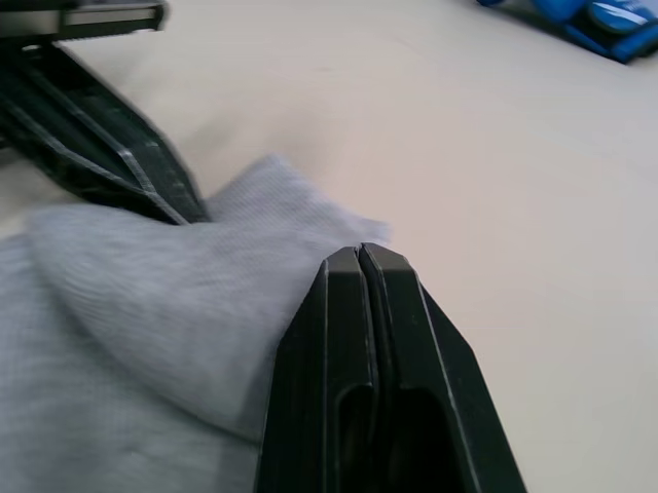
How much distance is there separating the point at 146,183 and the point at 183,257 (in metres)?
0.023

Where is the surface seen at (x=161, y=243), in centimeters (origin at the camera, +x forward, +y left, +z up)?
(10.1, 4.2, 0.0)

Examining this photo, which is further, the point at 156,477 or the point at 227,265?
the point at 227,265

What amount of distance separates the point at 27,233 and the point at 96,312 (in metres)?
0.042

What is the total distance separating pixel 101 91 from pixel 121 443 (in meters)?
0.095

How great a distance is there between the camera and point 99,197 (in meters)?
0.110

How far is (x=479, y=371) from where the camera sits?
0.203ft

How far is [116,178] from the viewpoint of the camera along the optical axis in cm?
10.4

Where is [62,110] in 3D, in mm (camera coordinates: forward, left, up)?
(107, 72, 36)

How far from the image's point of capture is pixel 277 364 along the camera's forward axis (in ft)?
0.210

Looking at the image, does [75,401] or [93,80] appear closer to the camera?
[75,401]

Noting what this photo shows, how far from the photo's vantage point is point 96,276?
8.9cm

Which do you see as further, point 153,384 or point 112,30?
point 112,30

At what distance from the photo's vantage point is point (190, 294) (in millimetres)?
90

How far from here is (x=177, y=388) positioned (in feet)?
0.250

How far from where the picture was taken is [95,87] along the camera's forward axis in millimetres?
115

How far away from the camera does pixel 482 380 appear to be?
0.061m

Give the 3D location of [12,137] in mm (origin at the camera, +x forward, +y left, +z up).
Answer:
(107, 86, 28)

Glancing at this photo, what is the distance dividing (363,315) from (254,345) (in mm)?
27
